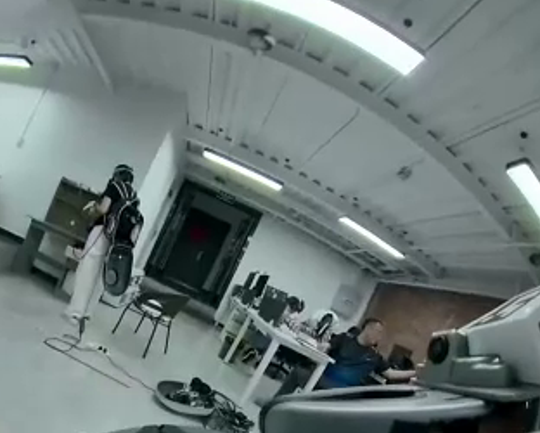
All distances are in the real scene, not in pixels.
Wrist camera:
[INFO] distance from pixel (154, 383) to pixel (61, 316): 1.12 metres.
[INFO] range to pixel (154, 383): 1.52 metres.
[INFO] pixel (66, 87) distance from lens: 2.87 metres.
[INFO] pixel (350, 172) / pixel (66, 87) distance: 3.90 metres.
